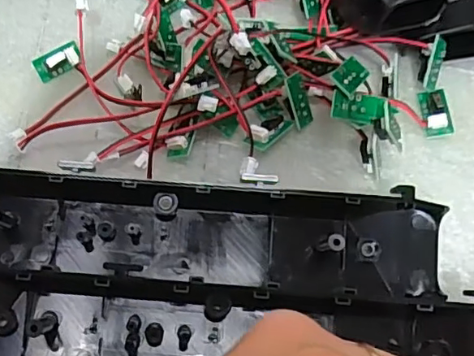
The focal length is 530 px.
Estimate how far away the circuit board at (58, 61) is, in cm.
31.4
